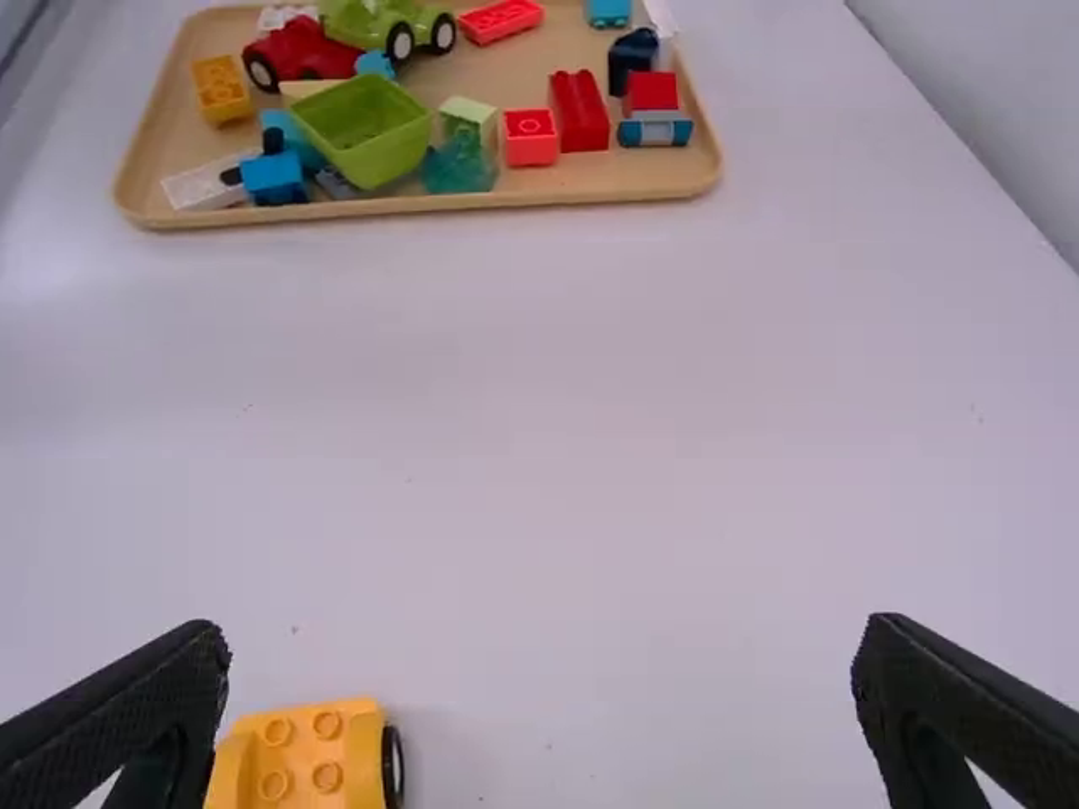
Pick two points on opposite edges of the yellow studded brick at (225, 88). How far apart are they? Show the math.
True size ≈ 3.2 cm
Endpoints: (197, 95), (244, 85)
Size in pixels = √((244 − 197)² + (95 − 85)²) = 48 px
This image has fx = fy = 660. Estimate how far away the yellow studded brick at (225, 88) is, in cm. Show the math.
Distance from the camera = focal length × true size ÷ size in pixels = 660 × 3.2 ÷ 48 = 44.0 cm
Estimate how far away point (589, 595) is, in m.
0.271
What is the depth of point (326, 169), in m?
0.405
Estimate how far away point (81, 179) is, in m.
0.423
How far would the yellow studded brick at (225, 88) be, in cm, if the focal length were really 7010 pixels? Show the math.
Distance from the camera = focal length × true size ÷ size in pixels = 7010 × 3.2 ÷ 48 = 467.3 cm
